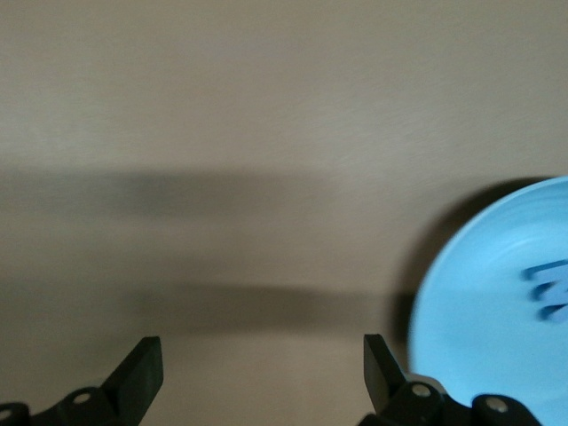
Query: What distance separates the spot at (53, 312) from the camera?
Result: about 23.1 centimeters
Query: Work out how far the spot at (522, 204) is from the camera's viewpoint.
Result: about 20.7 centimeters
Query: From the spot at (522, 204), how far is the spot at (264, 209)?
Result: about 15.9 centimeters
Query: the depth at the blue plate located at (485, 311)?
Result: about 22.3 centimeters
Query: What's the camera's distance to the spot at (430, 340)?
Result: about 21.9 centimeters
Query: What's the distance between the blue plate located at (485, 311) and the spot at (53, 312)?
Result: about 28.8 centimeters
